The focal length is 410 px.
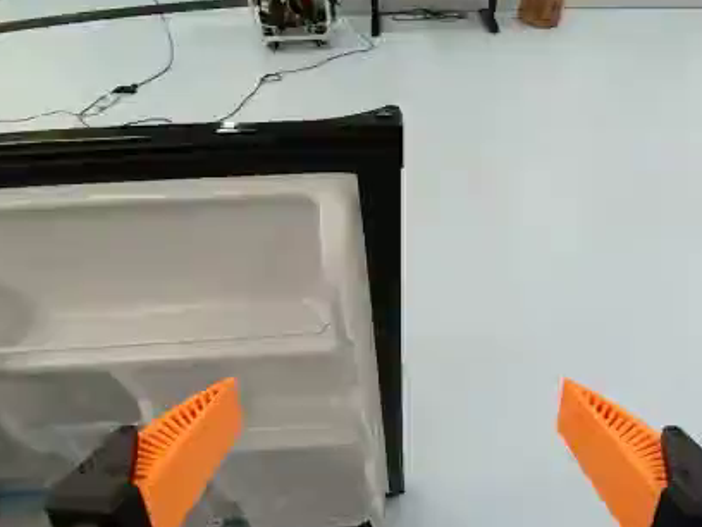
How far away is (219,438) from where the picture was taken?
166 millimetres

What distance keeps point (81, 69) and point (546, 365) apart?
11.059 ft

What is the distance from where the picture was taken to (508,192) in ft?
5.315

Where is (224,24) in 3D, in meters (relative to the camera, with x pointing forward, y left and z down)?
(3.585, 0.986, -1.889)

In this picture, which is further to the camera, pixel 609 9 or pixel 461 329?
pixel 609 9

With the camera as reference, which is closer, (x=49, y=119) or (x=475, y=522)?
(x=475, y=522)

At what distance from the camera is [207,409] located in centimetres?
15.7

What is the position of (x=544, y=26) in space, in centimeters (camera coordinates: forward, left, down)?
(314.9, -149.9, -182.2)

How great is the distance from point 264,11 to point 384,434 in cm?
309.7

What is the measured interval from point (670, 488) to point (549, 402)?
3.218 feet

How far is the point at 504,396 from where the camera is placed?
970 millimetres

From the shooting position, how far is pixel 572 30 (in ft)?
10.016

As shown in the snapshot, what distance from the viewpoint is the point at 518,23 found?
10.661 feet

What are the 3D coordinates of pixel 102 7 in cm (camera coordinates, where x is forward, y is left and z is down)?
(414.2, 220.6, -227.9)

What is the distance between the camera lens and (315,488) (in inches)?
24.14

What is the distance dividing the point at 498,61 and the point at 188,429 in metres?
3.051

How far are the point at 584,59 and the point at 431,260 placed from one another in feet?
7.204

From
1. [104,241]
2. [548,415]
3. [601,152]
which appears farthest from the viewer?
[601,152]

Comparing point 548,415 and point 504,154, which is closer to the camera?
point 548,415

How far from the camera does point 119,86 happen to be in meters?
2.715

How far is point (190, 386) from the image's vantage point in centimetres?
43.5

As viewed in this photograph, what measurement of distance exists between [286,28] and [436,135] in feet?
5.383

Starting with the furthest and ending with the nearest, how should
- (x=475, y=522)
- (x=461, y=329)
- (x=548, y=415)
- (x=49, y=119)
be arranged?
(x=49, y=119), (x=461, y=329), (x=548, y=415), (x=475, y=522)
